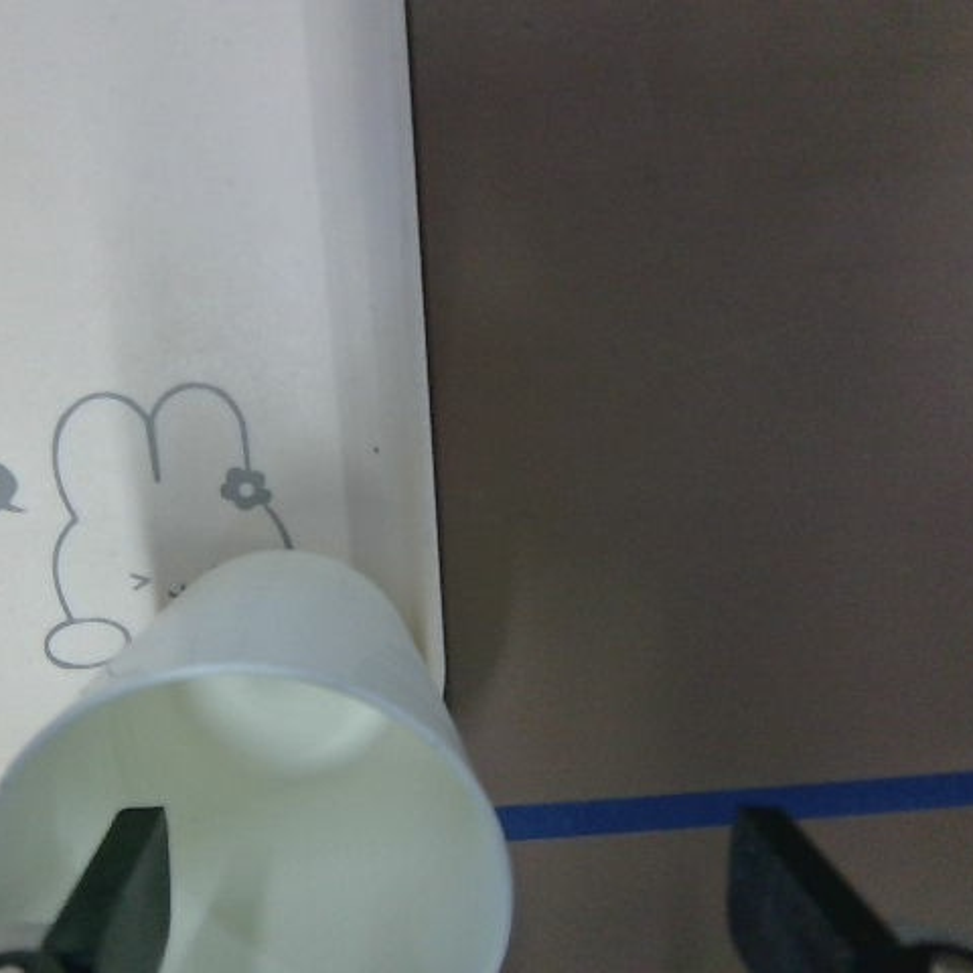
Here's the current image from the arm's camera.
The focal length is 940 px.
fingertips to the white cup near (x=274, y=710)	70 mm
